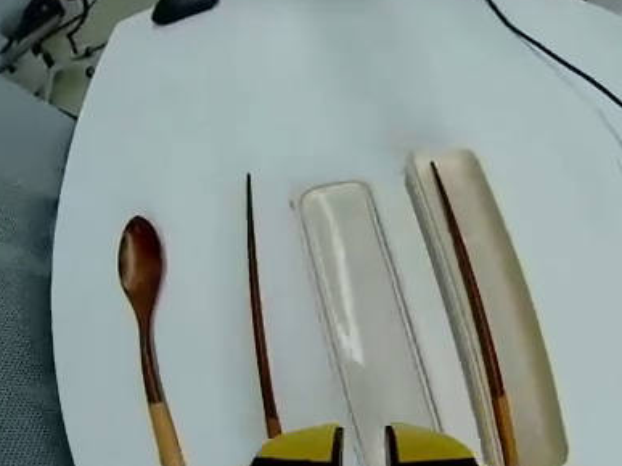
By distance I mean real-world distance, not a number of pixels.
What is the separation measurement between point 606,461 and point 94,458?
399 millimetres

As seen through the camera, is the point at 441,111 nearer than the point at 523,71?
Yes

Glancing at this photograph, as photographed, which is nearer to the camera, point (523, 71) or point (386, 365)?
point (386, 365)

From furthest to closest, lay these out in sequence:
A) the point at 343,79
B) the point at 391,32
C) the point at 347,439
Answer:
the point at 391,32 > the point at 343,79 > the point at 347,439

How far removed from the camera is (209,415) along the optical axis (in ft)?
0.614

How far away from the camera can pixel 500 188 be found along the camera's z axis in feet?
0.794

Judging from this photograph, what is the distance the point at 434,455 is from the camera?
0.252 feet

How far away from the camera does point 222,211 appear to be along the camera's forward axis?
0.808 ft

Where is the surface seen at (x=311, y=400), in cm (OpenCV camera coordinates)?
(-0.2, 10.1, 18.8)

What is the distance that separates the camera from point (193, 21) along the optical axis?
37.8 centimetres

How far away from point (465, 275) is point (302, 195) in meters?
0.126

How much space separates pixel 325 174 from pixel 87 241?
8.21 inches

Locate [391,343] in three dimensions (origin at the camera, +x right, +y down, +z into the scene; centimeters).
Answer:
(4.9, 6.8, 19.8)

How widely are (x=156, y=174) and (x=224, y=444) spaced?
0.215 m

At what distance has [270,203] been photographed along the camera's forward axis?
0.246 meters

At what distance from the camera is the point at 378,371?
192 millimetres

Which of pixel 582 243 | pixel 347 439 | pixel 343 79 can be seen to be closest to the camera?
pixel 347 439

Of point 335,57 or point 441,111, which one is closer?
point 441,111

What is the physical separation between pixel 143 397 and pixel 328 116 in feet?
0.852

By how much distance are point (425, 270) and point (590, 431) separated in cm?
18.6

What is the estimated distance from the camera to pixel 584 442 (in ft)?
0.498

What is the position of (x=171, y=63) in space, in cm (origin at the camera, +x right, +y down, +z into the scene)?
(-16.6, -19.9, 33.7)

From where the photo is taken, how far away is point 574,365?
0.586ft
